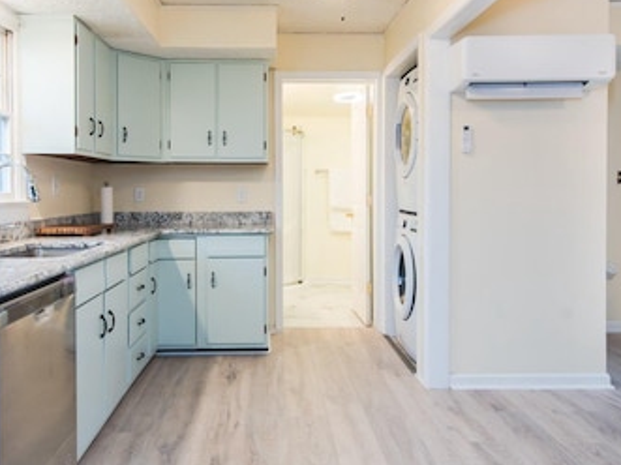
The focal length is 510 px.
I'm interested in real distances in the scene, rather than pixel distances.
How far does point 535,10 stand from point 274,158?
6.75ft

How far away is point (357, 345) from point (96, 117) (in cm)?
245

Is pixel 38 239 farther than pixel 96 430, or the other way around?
pixel 38 239

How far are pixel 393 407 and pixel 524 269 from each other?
3.64ft

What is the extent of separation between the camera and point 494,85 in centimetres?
287

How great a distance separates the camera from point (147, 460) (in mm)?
2221

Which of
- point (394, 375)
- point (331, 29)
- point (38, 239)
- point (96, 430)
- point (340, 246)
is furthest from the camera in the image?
point (340, 246)

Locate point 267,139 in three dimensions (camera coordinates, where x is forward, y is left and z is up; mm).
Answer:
(3817, 338, 720)

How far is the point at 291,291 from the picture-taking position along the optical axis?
6.00 metres

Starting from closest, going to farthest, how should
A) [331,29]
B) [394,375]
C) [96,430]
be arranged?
[96,430] → [394,375] → [331,29]

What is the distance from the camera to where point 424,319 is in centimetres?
308

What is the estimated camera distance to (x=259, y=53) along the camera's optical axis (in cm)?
354

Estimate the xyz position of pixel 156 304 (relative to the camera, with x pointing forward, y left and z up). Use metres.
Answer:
(3.48, 1.07, -0.49)

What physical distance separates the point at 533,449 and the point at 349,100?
3807 millimetres

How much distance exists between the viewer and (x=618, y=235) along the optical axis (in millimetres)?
4246

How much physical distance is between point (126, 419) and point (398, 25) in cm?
309

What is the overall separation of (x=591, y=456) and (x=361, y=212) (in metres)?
2.66

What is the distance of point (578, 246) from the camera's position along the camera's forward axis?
3.05 metres

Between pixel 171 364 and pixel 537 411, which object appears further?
pixel 171 364

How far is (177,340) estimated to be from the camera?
140 inches

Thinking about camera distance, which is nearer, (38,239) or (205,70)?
(38,239)

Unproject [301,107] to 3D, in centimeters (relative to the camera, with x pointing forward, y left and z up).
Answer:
(614, 13, 155)

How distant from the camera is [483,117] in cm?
298
